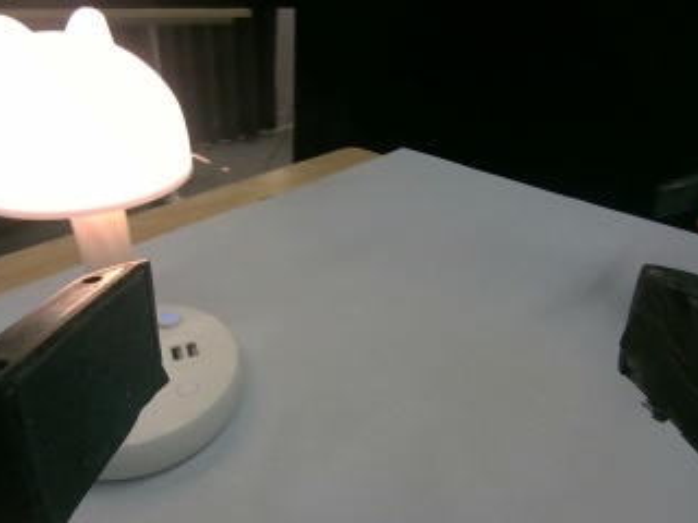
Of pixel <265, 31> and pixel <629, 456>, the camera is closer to pixel <629, 456>.
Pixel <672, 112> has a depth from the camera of 653 millimeters.
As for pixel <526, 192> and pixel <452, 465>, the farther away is pixel <526, 192>.
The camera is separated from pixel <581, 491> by 248 millimeters.
